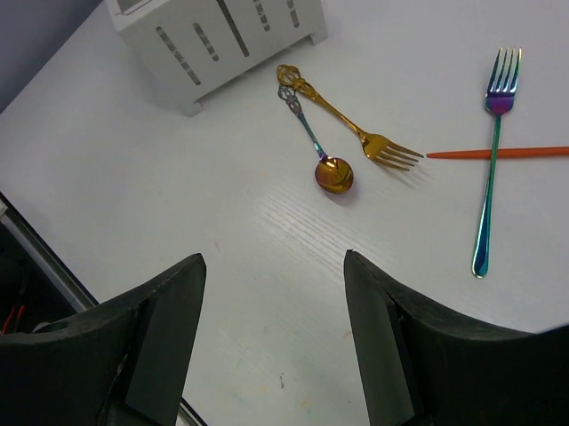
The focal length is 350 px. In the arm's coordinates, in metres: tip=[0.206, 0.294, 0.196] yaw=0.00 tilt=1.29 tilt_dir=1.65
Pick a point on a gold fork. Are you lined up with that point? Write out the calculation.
Gold fork: pixel (356, 129)
Spot straight below the gripper: (334, 314)
Error right in the picture ≈ 0.034 m
Error up in the picture ≈ 0.177 m
Picture right, in the arm's axes = (cos(yaw), sin(yaw)) = (cos(0.00), sin(0.00)) = (1.000, 0.000)
Picture up, in the arm's axes = (-sin(yaw), cos(yaw)) = (0.000, 1.000)
Move = error right × picture right + error up × picture up = 0.034 × (1.000, 0.000) + 0.177 × (0.000, 1.000) = (0.034, 0.177) m
New position = tip + move = (0.206, 0.294) + (0.034, 0.177) = (0.240, 0.471) m
Length of the move = √(0.034² + 0.177²) = 0.180 m
Lined up (within 0.02 m)? 0.180 ≥ 0.02, so no
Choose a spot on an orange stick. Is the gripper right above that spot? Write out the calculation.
Orange stick: pixel (524, 151)
Spot straight below the gripper: (334, 314)
Error right in the picture ≈ 0.175 m
Error up in the picture ≈ 0.127 m
Picture right, in the arm's axes = (cos(yaw), sin(yaw)) = (cos(0.00), sin(0.00)) = (1.000, 0.000)
Picture up, in the arm's axes = (-sin(yaw), cos(yaw)) = (0.000, 1.000)
Move = error right × picture right + error up × picture up = 0.175 × (1.000, 0.000) + 0.127 × (0.000, 1.000) = (0.175, 0.127) m
New position = tip + move = (0.206, 0.294) + (0.175, 0.127) = (0.381, 0.421) m
Length of the move = √(0.175² + 0.127²) = 0.216 m
Lined up (within 0.02 m)? 0.216 ≥ 0.02, so no
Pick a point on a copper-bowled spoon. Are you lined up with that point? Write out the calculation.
Copper-bowled spoon: pixel (333, 174)
Spot straight below the gripper: (334, 314)
Error right in the picture ≈ 0.010 m
Error up in the picture ≈ 0.122 m
Picture right, in the arm's axes = (cos(yaw), sin(yaw)) = (cos(0.00), sin(0.00)) = (1.000, 0.000)
Picture up, in the arm's axes = (-sin(yaw), cos(yaw)) = (0.000, 1.000)
Move = error right × picture right + error up × picture up = 0.010 × (1.000, 0.000) + 0.122 × (0.000, 1.000) = (0.010, 0.122) m
New position = tip + move = (0.206, 0.294) + (0.010, 0.122) = (0.216, 0.416) m
Length of the move = √(0.010² + 0.122²) = 0.122 m
Lined up (within 0.02 m)? 0.122 ≥ 0.02, so no
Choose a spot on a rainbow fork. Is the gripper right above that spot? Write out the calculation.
Rainbow fork: pixel (492, 169)
Spot straight below the gripper: (334, 314)
Error right in the picture ≈ 0.146 m
Error up in the picture ≈ 0.114 m
Picture right, in the arm's axes = (cos(yaw), sin(yaw)) = (cos(0.00), sin(0.00)) = (1.000, 0.000)
Picture up, in the arm's axes = (-sin(yaw), cos(yaw)) = (0.000, 1.000)
Move = error right × picture right + error up × picture up = 0.146 × (1.000, 0.000) + 0.114 × (0.000, 1.000) = (0.146, 0.114) m
New position = tip + move = (0.206, 0.294) + (0.146, 0.114) = (0.352, 0.408) m
Length of the move = √(0.146² + 0.114²) = 0.185 m
Lined up (within 0.02 m)? 0.185 ≥ 0.02, so no
